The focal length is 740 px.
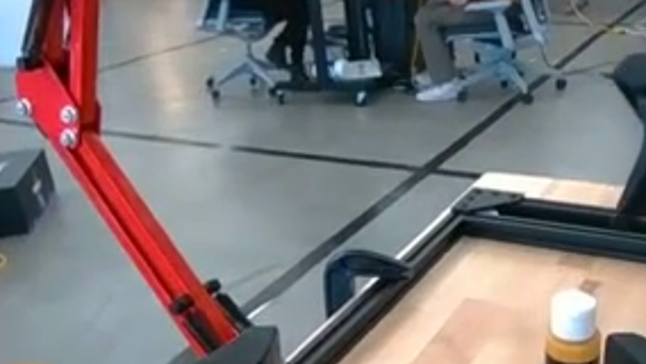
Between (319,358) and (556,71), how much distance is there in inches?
164.00

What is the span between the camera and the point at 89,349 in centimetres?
221.6

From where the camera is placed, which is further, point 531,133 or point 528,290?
point 531,133

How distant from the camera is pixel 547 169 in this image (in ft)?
10.182

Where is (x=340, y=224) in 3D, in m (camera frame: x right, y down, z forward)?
(0.070, 0.165, 2.837)

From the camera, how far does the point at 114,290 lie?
255.6 centimetres

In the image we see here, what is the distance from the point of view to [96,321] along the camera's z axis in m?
2.356

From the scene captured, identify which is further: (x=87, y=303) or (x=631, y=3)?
(x=631, y=3)

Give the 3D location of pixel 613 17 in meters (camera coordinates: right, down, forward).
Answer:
(2.210, -1.252, 5.536)

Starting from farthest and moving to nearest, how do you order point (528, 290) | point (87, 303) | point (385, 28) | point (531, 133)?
point (385, 28) → point (531, 133) → point (87, 303) → point (528, 290)

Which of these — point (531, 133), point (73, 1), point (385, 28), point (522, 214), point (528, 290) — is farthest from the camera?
point (385, 28)

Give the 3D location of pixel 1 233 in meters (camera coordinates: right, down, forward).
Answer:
(-1.302, 0.213, 3.081)

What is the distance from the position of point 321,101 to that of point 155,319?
2.323 meters

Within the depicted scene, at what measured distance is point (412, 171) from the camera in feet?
10.619

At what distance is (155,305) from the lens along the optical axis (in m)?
2.421

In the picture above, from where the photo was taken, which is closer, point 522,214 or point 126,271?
point 522,214

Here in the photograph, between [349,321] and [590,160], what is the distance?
9.217ft

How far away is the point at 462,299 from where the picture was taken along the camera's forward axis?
0.638m

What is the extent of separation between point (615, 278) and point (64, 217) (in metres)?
2.892

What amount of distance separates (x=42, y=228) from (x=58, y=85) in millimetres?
2917

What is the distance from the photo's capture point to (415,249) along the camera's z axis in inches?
27.95

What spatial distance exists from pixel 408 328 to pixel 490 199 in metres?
0.240

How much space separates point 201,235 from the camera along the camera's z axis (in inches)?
113.18
